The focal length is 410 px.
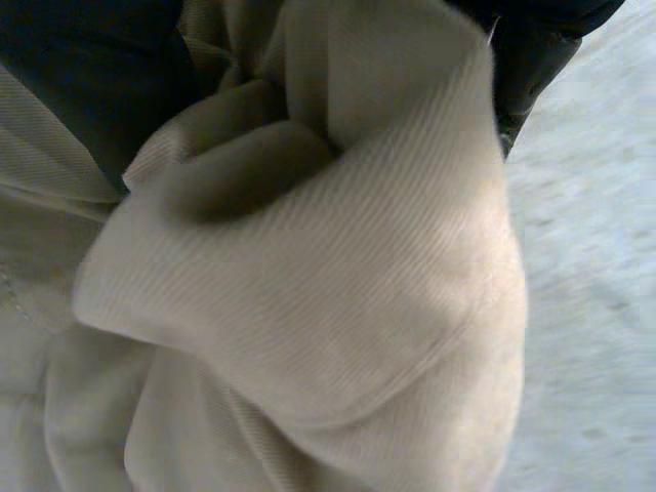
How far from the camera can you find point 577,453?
0.413 metres

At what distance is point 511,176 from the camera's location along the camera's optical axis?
0.553 meters

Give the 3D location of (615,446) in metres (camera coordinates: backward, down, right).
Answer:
(-0.408, 0.208, 0.297)

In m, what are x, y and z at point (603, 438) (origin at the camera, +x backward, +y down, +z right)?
(-0.413, 0.202, 0.288)

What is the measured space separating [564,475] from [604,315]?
0.587 ft

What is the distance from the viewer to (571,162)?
1.773 ft

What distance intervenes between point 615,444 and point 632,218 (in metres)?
0.264

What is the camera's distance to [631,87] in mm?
534

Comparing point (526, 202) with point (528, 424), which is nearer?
point (528, 424)

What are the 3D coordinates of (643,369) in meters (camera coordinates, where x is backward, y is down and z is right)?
(-0.429, 0.136, 0.342)

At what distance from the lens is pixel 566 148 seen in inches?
21.64

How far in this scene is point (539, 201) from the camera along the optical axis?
1.736 ft

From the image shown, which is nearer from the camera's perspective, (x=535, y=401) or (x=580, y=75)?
(x=535, y=401)

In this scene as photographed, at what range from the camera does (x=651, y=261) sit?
18.47 inches

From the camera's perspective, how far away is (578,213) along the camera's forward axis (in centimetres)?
51.1

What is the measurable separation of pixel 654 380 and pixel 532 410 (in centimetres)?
12.8

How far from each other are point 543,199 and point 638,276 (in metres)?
0.138

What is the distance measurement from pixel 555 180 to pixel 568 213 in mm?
51

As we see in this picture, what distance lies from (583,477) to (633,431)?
71mm

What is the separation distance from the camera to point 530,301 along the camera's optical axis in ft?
1.586

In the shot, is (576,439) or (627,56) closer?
(576,439)
